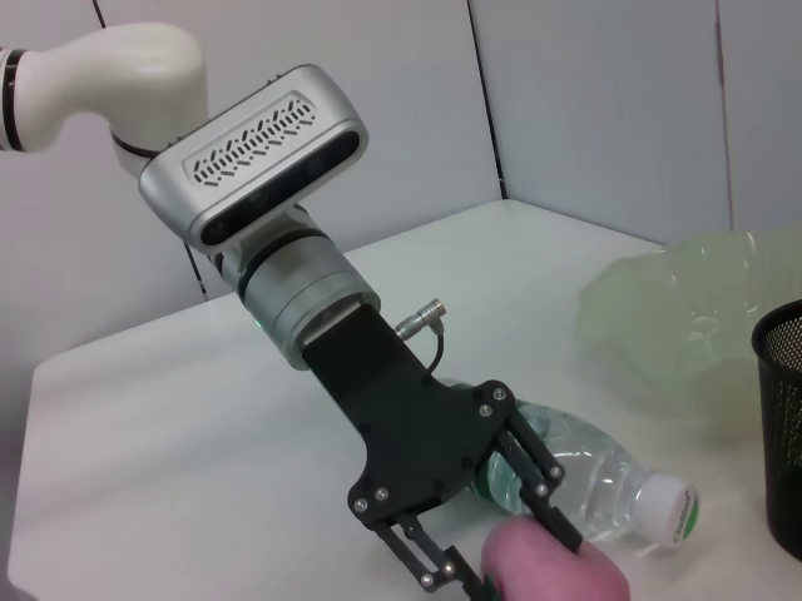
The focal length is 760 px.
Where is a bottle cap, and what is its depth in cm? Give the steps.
Position in the image: (667, 503)
Edge pixels: (653, 541), (678, 478)
Size in pixels = √((678 - 653)² + (541 - 478)²) = 68 px
True size ≈ 3.2 cm
Distance from the camera = focal length × true size / size in pixels = 760 × 3.2 / 68 = 35.8 cm
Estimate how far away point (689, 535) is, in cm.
39.0
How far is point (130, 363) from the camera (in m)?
0.778
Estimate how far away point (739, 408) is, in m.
0.474
